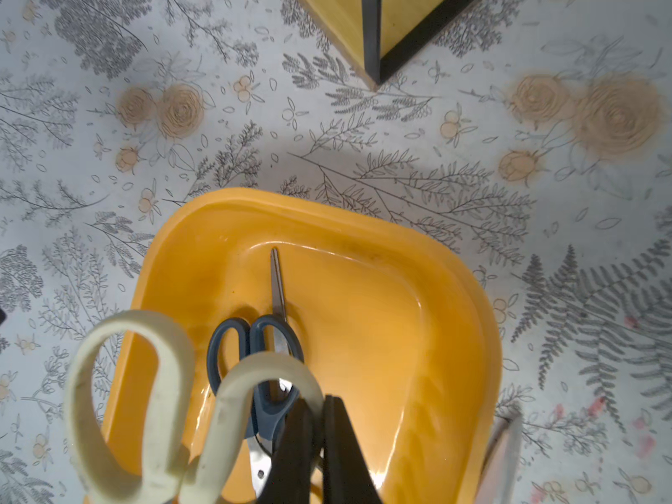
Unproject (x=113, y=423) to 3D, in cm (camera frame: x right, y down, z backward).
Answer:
(-10.9, 7.8, -13.0)

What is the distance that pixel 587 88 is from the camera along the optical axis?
173 millimetres

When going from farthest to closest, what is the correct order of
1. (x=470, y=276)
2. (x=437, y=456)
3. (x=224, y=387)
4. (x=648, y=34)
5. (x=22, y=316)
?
1. (x=22, y=316)
2. (x=648, y=34)
3. (x=437, y=456)
4. (x=470, y=276)
5. (x=224, y=387)

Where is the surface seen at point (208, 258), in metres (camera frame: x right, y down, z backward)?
(-0.077, 0.004, -0.165)

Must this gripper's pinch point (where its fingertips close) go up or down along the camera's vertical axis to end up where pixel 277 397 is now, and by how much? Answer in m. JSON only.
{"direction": "down", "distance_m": 0.034}

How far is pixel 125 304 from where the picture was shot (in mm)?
204

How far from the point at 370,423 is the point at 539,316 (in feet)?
0.378

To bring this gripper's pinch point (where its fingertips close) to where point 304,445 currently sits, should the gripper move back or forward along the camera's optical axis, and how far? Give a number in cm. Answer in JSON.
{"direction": "back", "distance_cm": 2.4}

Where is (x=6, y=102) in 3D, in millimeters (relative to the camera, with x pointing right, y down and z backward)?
(-287, -121, -225)

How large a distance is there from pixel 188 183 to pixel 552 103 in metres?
0.240

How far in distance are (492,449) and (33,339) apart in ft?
1.122

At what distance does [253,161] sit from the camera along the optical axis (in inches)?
7.73

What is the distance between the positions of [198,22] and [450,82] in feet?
0.615

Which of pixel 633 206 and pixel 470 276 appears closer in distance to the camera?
pixel 470 276

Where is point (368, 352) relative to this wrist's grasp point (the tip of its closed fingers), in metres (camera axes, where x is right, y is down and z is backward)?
(0.026, 0.008, -0.083)

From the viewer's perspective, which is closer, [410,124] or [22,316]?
[410,124]

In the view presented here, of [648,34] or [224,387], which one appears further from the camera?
[648,34]

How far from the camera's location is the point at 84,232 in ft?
0.693

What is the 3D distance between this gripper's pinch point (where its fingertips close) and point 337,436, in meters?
0.023

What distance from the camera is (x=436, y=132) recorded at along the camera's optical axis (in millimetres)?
182

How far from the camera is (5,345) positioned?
0.710ft

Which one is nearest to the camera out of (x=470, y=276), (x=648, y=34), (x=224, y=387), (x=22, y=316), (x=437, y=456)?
(x=224, y=387)

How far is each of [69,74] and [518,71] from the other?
334mm

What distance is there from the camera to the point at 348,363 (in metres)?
0.179

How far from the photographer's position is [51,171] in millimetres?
217

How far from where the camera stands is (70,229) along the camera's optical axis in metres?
0.213

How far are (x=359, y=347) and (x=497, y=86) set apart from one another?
17.2 cm
